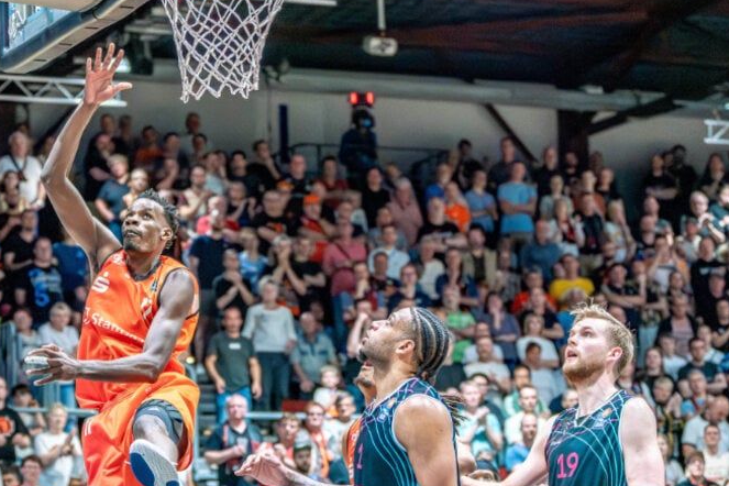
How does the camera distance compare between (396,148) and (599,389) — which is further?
(396,148)

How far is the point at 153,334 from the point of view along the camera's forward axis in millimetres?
6905

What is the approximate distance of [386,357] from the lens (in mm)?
5849

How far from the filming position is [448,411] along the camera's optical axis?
5713 millimetres

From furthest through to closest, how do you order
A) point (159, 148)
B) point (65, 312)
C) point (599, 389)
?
1. point (159, 148)
2. point (65, 312)
3. point (599, 389)

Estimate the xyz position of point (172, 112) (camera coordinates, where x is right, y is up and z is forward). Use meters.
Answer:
(-2.51, 1.70, 20.79)

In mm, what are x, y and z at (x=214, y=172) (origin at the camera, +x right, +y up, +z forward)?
(-1677, 796, 17903)

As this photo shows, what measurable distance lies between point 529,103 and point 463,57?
126cm

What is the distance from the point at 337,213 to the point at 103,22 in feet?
37.0

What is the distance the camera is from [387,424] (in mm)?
5709

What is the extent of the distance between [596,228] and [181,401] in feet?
44.6

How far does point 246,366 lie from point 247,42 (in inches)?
213

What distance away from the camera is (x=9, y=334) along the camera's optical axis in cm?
1567

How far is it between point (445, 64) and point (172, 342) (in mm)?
16165

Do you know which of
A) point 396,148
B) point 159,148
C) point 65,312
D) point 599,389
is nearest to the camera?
point 599,389

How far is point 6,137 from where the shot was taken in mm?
19321

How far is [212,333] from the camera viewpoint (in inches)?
662

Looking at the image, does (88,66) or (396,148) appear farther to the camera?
(396,148)

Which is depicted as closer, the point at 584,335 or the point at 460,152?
the point at 584,335

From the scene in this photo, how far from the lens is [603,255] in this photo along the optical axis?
1987 cm

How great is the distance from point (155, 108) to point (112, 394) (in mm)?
13734

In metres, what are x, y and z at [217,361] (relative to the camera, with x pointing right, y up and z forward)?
(-1.47, -1.18, 15.95)

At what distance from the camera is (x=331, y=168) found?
19.0 m
